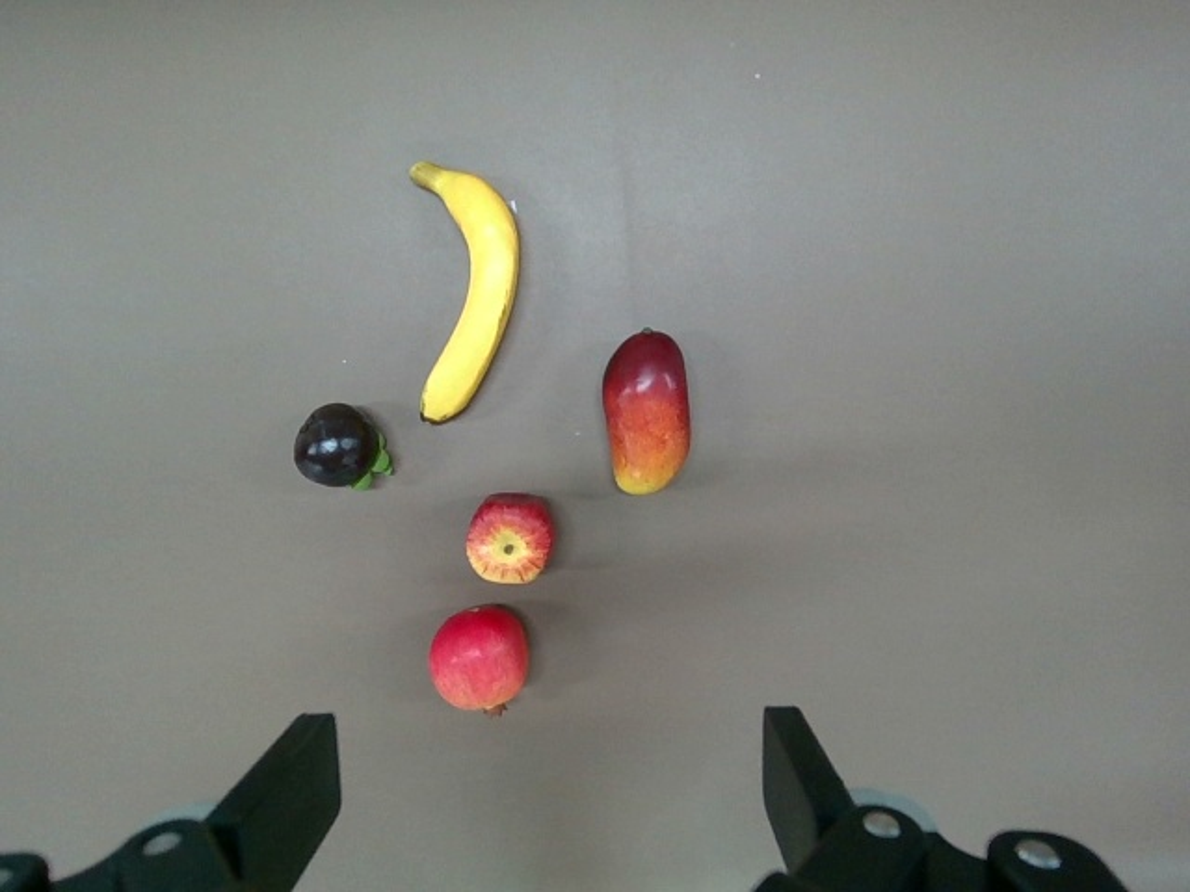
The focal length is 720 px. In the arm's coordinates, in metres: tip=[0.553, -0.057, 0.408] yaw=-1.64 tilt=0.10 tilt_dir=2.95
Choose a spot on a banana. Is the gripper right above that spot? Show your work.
Banana: pixel (486, 222)
Going straight down, the gripper lands at: (593, 435)
Gap right in the picture ≈ -0.071 m
Gap up in the picture ≈ 0.159 m
Picture right, in the arm's axes = (cos(yaw), sin(yaw)) = (cos(-1.64), sin(-1.64)) = (-0.069, -0.998)
Picture up, in the arm's axes = (-sin(yaw), cos(yaw)) = (0.998, -0.069)
Move = gap right · picture right + gap up · picture up = -0.071 · (-0.069, -0.998) + 0.159 · (0.998, -0.069) = (0.164, 0.060) m
New position = tip + move = (0.553, -0.057) + (0.164, 0.060) = (0.717, 0.003) m
Length of the move = √(0.164² + 0.060²) = 0.175 m
Lined up (within 0.02 m)? 0.175 ≥ 0.02, so no
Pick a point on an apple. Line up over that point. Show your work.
Apple: pixel (510, 534)
Going straight down, the gripper lands at: (593, 435)
Gap right in the picture ≈ -0.060 m
Gap up in the picture ≈ -0.061 m
Picture right, in the arm's axes = (cos(yaw), sin(yaw)) = (cos(-1.64), sin(-1.64)) = (-0.069, -0.998)
Picture up, in the arm's axes = (-sin(yaw), cos(yaw)) = (0.998, -0.069)
Move = gap right · picture right + gap up · picture up = -0.060 · (-0.069, -0.998) + (-0.061) · (0.998, -0.069) = (-0.057, 0.064) m
New position = tip + move = (0.553, -0.057) + (-0.057, 0.064) = (0.496, 0.007) m
Length of the move = √((-0.057)² + 0.064²) = 0.086 m
Lined up to begin with (within 0.02 m)? 0.086 ≥ 0.02, so no
